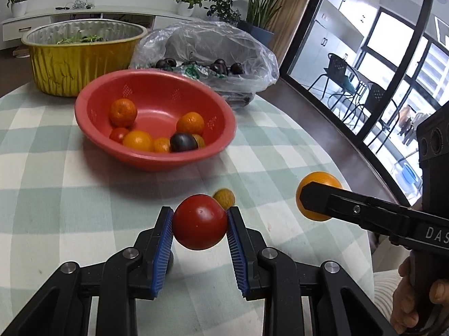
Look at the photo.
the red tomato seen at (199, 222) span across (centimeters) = 3.1
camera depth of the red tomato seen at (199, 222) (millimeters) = 106
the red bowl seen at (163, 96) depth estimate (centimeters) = 31.7
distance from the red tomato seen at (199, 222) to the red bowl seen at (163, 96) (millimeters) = 256
